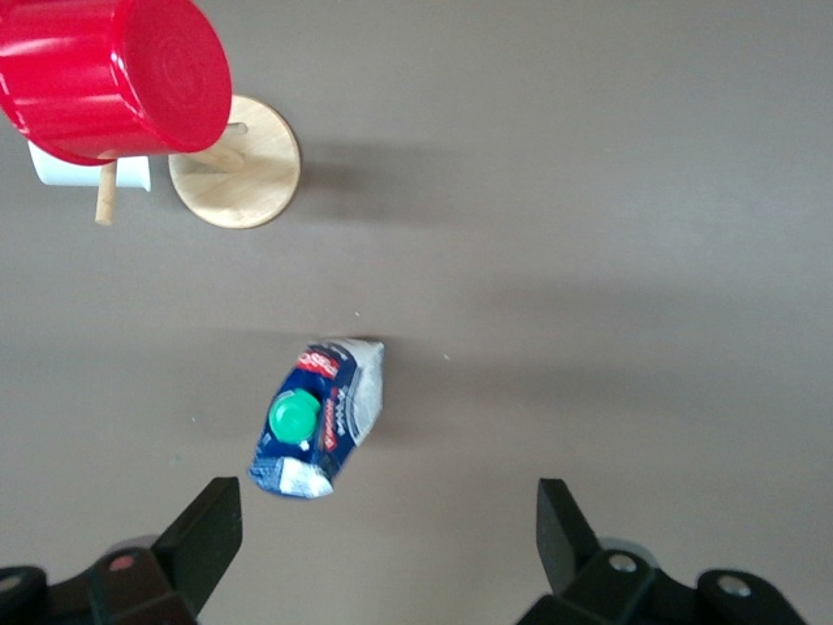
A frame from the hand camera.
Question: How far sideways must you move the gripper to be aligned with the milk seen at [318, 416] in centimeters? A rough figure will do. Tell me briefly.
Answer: Looks like 6 cm to the left.

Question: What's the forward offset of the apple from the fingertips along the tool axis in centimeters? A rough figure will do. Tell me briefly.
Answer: I don't see the apple anywhere in the frame.

